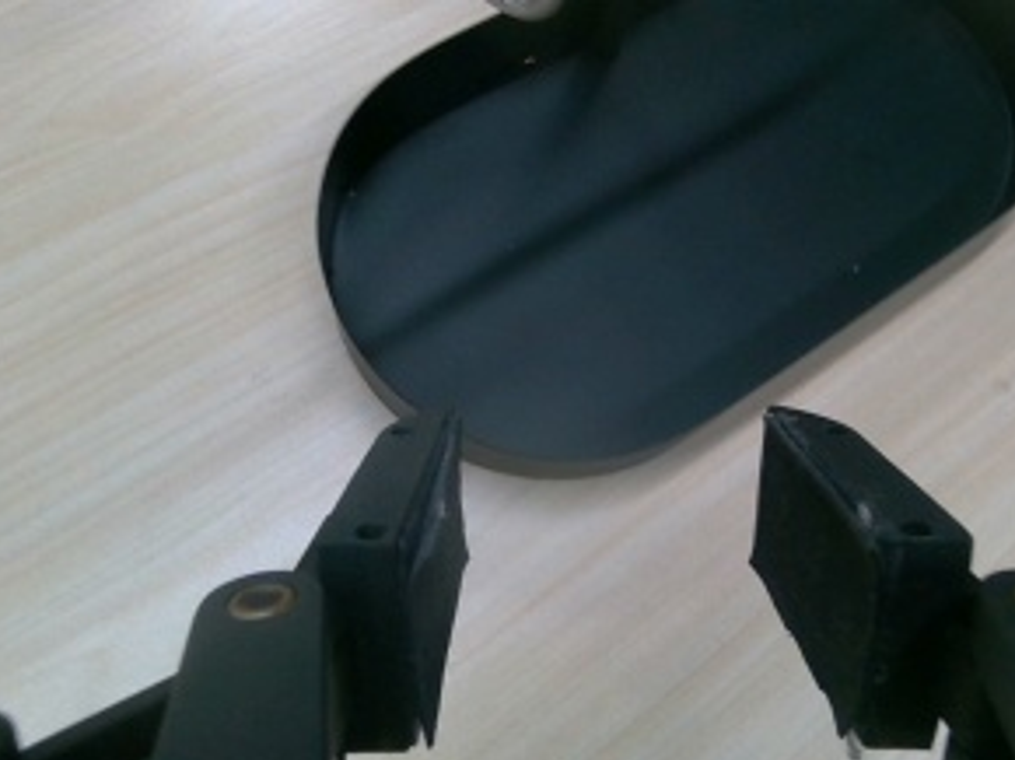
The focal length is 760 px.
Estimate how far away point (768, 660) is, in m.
0.237
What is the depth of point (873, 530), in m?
0.073
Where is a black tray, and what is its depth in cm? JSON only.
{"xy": [645, 183], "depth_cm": 28.0}
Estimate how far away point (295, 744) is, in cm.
5.3
